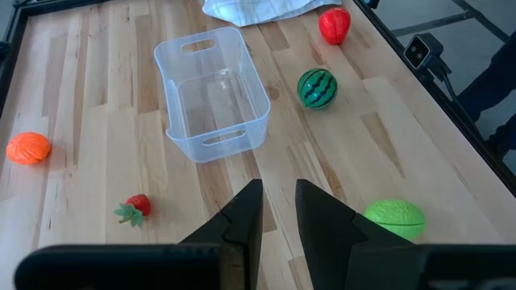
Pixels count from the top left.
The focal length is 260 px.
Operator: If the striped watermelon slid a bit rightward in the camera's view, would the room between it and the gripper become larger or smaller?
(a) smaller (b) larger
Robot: (b)
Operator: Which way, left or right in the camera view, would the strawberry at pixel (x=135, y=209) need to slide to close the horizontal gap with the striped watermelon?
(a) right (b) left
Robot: (a)
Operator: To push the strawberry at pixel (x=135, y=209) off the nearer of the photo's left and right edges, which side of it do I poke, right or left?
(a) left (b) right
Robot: (b)
